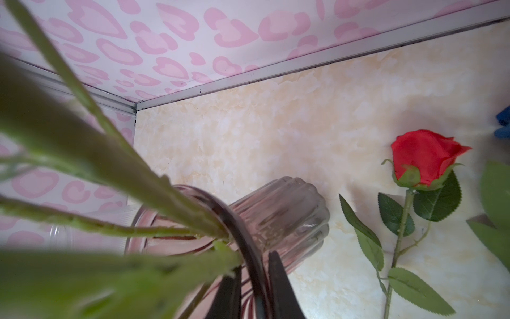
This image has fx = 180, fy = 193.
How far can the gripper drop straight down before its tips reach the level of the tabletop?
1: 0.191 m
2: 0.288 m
1
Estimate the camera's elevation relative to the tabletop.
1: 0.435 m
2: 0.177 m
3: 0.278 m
3
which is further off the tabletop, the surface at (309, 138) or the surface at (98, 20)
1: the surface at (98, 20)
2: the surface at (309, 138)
1
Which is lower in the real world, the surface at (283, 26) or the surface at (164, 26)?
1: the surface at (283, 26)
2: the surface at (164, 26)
1
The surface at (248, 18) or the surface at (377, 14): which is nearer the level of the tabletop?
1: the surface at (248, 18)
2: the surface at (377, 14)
2
